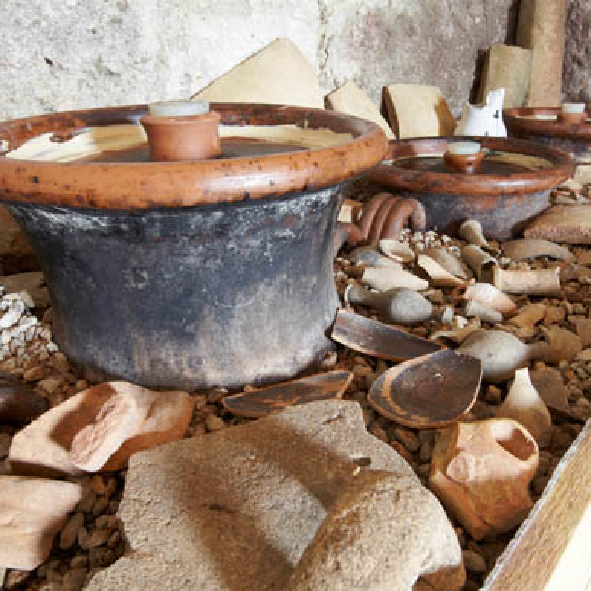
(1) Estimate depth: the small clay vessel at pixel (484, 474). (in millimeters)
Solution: 491 mm
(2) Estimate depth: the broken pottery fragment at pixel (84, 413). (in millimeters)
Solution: 573 mm
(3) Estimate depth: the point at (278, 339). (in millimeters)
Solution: 651 mm
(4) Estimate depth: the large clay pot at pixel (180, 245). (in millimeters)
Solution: 564 mm
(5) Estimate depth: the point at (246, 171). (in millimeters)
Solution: 520 mm
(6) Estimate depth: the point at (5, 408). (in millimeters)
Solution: 579 mm
